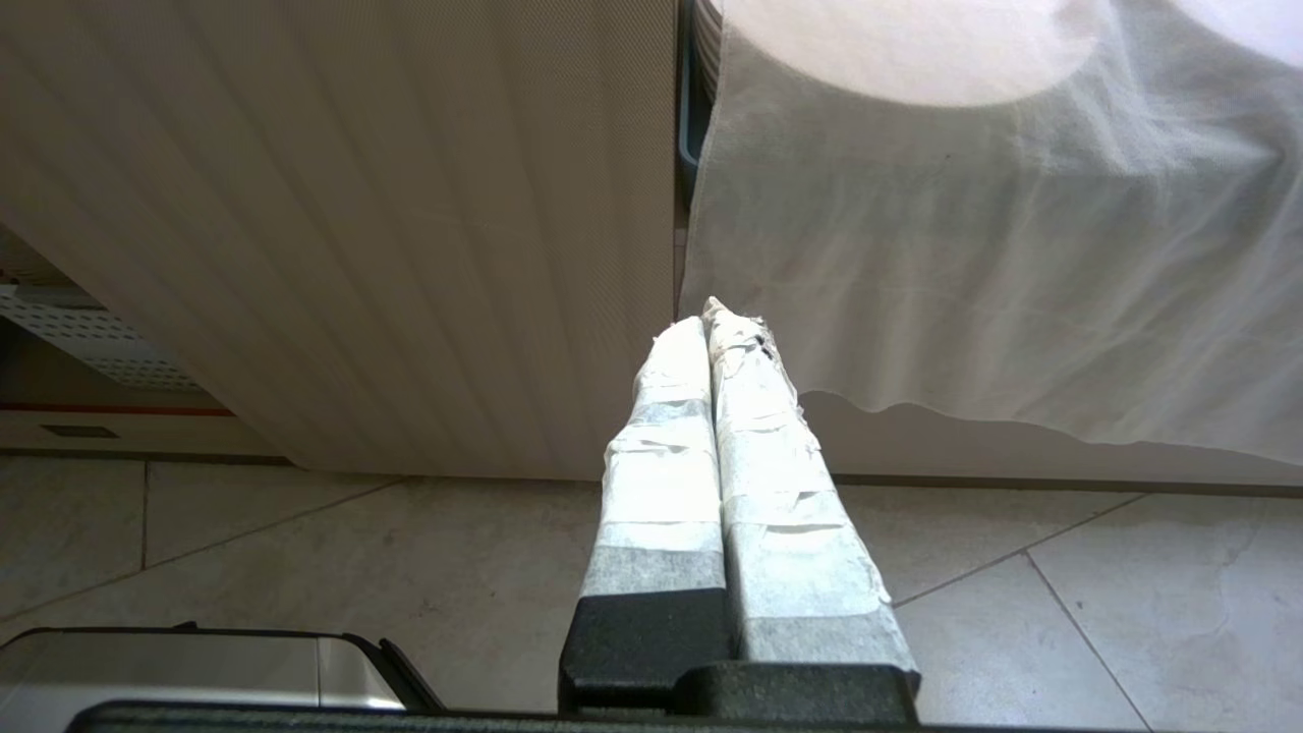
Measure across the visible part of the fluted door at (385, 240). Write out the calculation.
Actual span ≈ 40.4 cm
Endpoints: (24, 240), (671, 240)
Span in pixels = 671 - 24 = 647 px
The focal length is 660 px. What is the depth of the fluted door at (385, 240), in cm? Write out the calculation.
Depth = focal length · actual span / span in pixels = 660 · 40.4 / 647 = 41.2 cm
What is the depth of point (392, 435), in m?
0.631
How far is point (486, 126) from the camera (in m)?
0.318
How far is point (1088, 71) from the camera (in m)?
0.358
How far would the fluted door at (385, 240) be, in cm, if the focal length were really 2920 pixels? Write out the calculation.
Depth = focal length · actual span / span in pixels = 2920 · 40.4 / 647 = 182.3 cm
